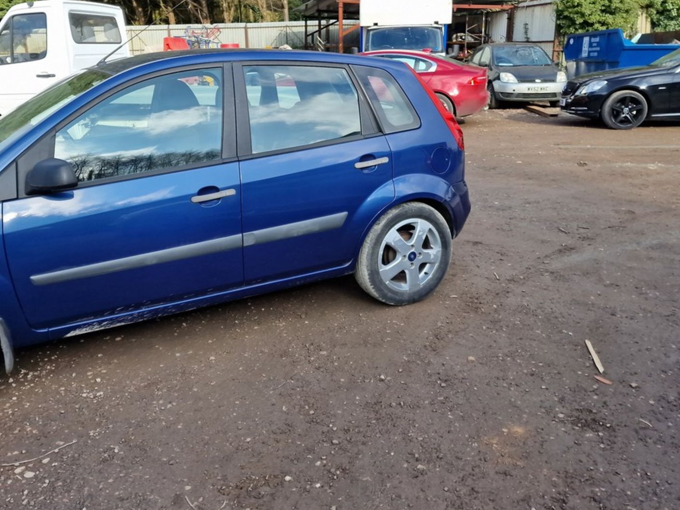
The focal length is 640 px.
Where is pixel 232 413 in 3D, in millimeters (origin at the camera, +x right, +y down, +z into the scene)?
(-510, 751, 3055)

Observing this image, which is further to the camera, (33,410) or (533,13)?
(533,13)

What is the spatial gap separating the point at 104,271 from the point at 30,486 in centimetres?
103

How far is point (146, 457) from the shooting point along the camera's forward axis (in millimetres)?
2739

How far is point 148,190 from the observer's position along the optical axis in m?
3.19

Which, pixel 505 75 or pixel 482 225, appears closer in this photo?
pixel 482 225

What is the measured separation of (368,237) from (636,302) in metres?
1.82

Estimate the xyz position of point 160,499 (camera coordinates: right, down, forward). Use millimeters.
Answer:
(-702, 949, 2513)

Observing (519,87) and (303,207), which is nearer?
(303,207)

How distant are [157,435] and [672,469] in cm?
218

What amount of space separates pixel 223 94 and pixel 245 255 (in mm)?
898

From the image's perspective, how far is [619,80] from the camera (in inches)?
426

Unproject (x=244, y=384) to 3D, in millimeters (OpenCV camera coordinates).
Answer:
(-489, 661, 3296)

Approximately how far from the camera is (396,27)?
14588 mm

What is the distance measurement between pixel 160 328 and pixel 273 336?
703 mm

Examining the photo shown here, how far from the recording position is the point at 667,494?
2.57 meters

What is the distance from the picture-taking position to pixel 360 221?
12.6 ft

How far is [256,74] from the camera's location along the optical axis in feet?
11.8

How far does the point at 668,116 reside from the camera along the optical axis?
10.8 m

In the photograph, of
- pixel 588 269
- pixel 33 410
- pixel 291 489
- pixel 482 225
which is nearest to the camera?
pixel 291 489

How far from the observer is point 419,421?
9.86 feet

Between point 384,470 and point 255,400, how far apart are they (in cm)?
78

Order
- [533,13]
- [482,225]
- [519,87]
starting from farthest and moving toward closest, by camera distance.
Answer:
[533,13]
[519,87]
[482,225]
